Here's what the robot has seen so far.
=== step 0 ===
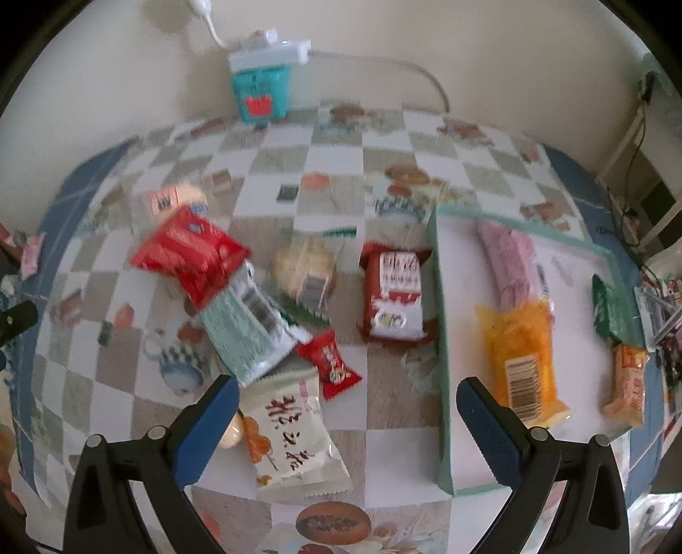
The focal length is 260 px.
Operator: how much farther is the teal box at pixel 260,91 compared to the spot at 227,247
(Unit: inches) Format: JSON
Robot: {"value_in": 2.5}
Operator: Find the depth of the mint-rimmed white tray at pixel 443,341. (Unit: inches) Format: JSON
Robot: {"value_in": 6.8}
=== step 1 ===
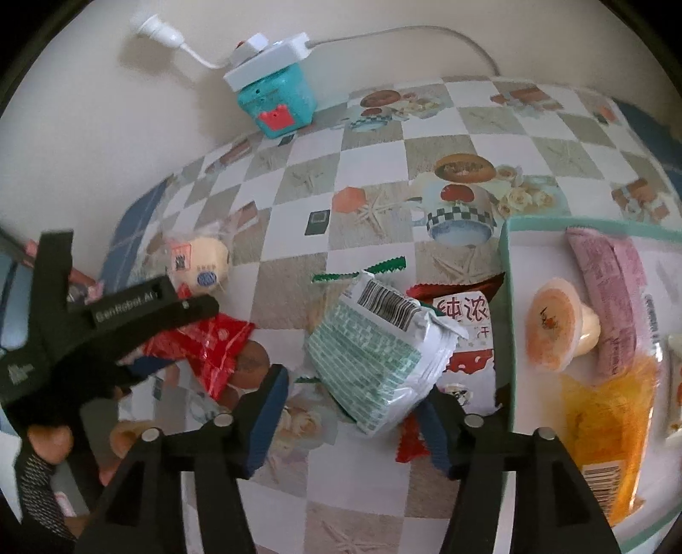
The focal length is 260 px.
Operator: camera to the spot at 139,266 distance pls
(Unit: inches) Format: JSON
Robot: {"value_in": 13.0}
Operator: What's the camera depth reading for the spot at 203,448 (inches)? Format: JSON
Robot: {"value_in": 2.4}
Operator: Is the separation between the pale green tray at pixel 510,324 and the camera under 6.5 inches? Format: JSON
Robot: {"value": true}
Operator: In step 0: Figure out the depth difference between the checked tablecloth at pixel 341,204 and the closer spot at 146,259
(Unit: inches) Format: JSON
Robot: {"value_in": 2.9}
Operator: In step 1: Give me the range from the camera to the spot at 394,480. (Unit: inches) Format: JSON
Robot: {"value_in": 5.0}
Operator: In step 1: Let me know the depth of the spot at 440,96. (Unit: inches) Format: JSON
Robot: {"value_in": 9.0}
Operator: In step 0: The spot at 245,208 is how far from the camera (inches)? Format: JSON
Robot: {"value_in": 9.5}
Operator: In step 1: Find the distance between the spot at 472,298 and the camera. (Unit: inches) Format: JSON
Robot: {"value_in": 5.0}
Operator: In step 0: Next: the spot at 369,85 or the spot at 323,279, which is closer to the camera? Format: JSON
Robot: {"value": "spot at 323,279"}
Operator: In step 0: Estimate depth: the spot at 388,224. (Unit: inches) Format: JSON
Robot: {"value_in": 9.3}
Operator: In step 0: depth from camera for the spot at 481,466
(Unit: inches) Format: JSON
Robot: {"value_in": 5.9}
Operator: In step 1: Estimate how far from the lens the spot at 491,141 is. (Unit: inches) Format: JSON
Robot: {"value_in": 7.2}
